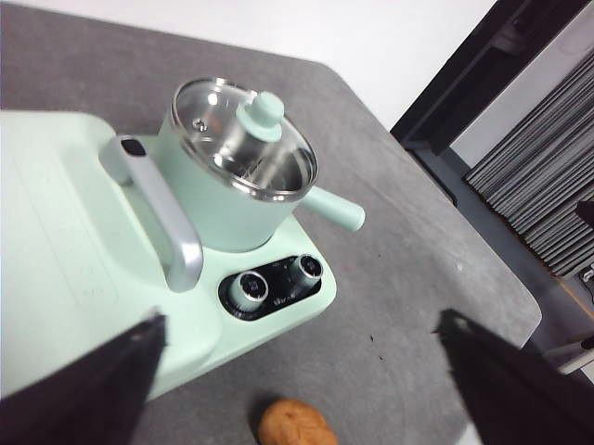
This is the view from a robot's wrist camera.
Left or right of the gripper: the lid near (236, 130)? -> left
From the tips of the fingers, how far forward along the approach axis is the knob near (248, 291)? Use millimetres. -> 231 mm
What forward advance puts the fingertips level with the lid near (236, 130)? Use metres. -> 0.302 m
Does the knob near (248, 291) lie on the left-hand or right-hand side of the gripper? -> left
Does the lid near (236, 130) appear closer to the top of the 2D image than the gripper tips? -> yes
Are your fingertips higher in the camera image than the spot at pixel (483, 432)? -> yes
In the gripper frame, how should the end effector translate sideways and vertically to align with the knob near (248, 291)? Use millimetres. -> 52 mm left, 121 mm down
